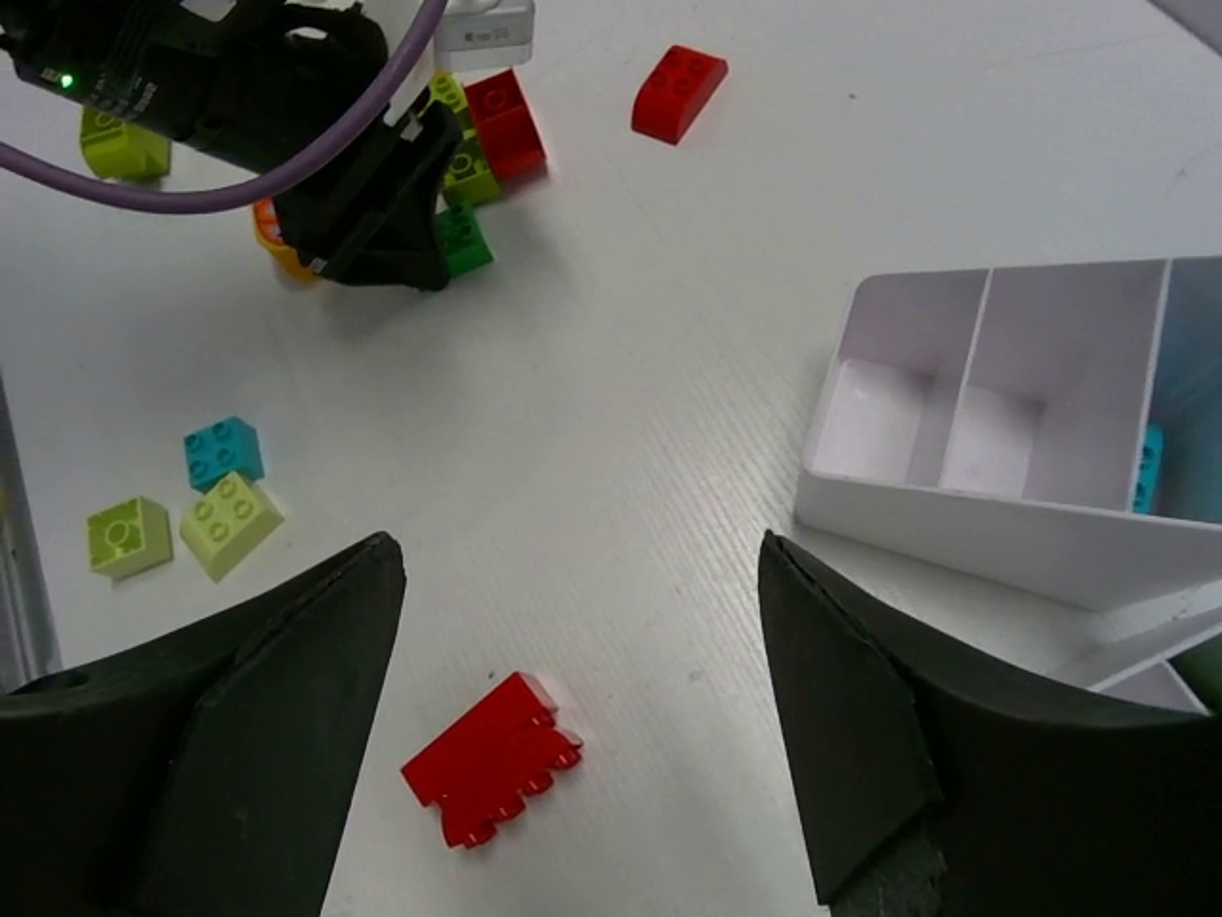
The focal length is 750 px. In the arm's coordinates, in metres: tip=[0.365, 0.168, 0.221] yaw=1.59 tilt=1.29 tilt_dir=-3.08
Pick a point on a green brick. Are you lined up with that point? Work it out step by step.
Green brick: at (128, 533)
Spot straight below the gripper: (659, 680)
Gap right in the picture ≈ -0.272 m
Gap up in the picture ≈ 0.073 m
Picture right, in the arm's axes = (cos(yaw), sin(yaw)) = (cos(1.59), sin(1.59)) = (-0.019, 1.000)
Picture up, in the arm's axes = (-sin(yaw), cos(yaw)) = (-1.000, -0.019)
Move = gap right × picture right + gap up × picture up = -0.272 × (-0.019, 1.000) + 0.073 × (-1.000, -0.019) = (-0.068, -0.273) m
Target = tip + move = (0.365, 0.168) + (-0.068, -0.273) = (0.297, -0.105) m
Length of the move = √((-0.068)² + (-0.273)²) = 0.281 m
Lined up (within 0.02 m)? 0.281 ≥ 0.02, so no
